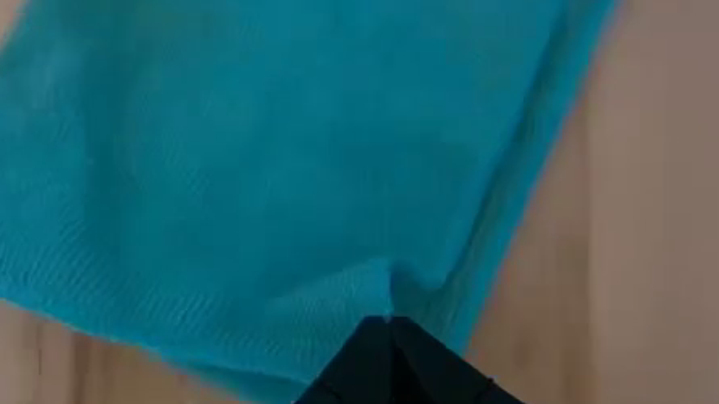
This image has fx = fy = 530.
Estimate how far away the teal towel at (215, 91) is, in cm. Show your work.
Physical span ~ 14.7 cm
Edge pixels: (23, 13), (519, 214)
Apparent span = sqrt((519 - 23)**2 + (214 - 13)**2) = 535 px
Distance from the camera = focal length * physical span / apparent span = 530 * 14.7 / 535 = 14.6 cm
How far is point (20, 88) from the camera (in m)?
0.142
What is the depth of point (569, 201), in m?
0.136
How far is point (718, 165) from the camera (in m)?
0.134
